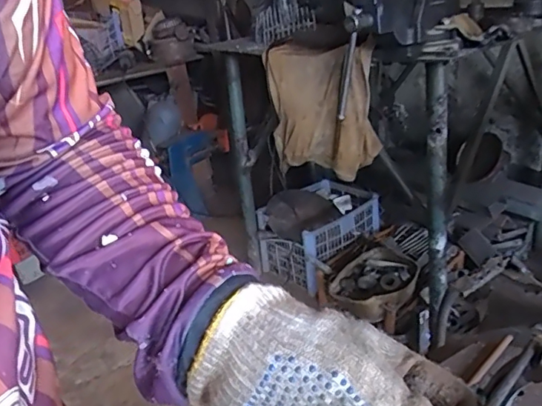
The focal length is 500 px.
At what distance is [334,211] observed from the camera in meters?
2.11

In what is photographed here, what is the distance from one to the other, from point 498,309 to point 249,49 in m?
1.25

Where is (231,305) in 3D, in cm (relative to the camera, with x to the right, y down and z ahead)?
(-2.0, 5.3, 26.0)

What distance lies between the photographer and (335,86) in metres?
1.30

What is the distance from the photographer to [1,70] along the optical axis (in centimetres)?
26.3

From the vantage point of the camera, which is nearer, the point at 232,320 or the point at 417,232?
the point at 232,320

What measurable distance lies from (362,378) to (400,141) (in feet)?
7.72

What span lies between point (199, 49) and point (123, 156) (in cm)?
252.2

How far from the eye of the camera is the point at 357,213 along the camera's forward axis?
2.03 meters

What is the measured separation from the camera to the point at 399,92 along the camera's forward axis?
7.839 feet

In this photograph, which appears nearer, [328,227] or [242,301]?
[242,301]

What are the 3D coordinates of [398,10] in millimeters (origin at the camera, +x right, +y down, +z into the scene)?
(277, -418, 1097)

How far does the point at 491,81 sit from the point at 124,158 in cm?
190.4

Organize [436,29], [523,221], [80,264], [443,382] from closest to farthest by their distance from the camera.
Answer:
1. [443,382]
2. [80,264]
3. [436,29]
4. [523,221]

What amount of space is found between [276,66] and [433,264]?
0.73 meters

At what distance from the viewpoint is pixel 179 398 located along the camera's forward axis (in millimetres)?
271

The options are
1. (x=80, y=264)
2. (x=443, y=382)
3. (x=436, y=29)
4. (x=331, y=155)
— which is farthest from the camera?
(x=331, y=155)

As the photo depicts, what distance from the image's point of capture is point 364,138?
1.33m

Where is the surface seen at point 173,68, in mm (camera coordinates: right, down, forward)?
(-497, -684, 2563)

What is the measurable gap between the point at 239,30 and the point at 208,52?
0.37 metres

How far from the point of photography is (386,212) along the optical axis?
2099mm

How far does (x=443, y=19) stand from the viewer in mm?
1149

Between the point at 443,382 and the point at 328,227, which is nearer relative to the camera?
the point at 443,382
